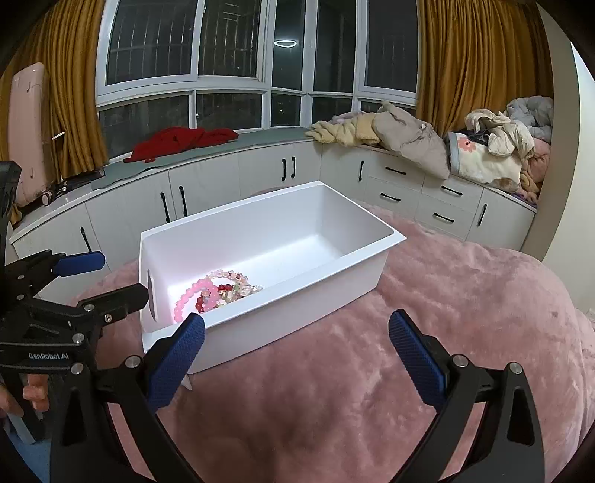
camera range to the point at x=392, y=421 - 16.7 centimeters
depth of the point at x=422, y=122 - 120.2 centimeters
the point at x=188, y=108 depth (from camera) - 119.8 centimeters
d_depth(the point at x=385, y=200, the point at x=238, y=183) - 29.6 centimeters
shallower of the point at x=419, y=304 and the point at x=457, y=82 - the point at x=419, y=304
